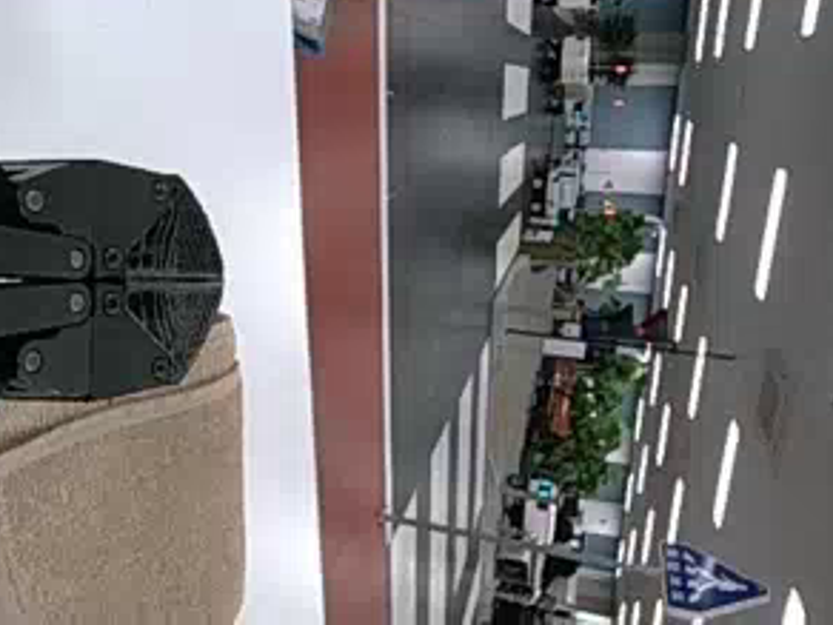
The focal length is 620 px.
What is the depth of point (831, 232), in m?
4.57
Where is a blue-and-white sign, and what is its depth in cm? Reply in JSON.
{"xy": [711, 589], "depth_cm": 305.0}
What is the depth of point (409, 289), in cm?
393.9
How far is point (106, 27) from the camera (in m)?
0.30
